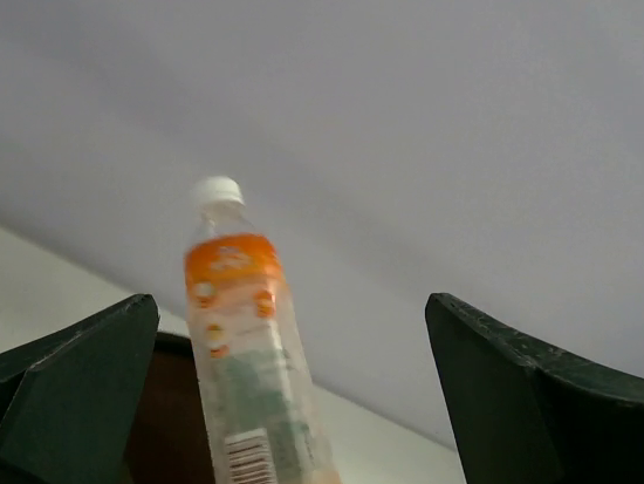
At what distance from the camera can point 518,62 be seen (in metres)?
0.516

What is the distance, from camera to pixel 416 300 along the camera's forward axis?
680 millimetres

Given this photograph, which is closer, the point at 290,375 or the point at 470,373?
the point at 470,373

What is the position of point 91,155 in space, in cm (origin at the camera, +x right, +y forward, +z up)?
(-26.3, 51.5, 9.9)

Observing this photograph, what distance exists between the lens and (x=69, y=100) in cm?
48.2

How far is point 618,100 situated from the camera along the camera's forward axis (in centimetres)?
55.2

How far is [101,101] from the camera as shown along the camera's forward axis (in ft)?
1.595

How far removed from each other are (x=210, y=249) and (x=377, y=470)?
1.927 feet

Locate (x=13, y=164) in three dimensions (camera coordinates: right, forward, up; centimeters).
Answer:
(-35.2, 50.9, 8.8)

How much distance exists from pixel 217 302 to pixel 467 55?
1.344ft

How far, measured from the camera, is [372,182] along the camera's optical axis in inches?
22.56

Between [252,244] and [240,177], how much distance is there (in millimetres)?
296

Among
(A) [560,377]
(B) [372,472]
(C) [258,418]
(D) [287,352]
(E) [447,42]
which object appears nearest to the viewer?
(A) [560,377]

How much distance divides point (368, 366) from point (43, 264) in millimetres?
492

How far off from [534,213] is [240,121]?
0.404 meters

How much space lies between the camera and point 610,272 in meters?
0.690

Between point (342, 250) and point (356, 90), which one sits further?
point (342, 250)

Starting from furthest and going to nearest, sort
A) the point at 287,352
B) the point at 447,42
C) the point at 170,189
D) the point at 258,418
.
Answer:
the point at 170,189
the point at 447,42
the point at 287,352
the point at 258,418

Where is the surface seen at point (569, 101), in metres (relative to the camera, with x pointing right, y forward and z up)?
(0.290, 0.546, 0.165)

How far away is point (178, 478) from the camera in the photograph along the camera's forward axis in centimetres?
28.8

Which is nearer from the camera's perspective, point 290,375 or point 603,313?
point 290,375

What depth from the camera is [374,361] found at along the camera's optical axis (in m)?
0.736

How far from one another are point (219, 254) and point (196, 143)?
0.297m
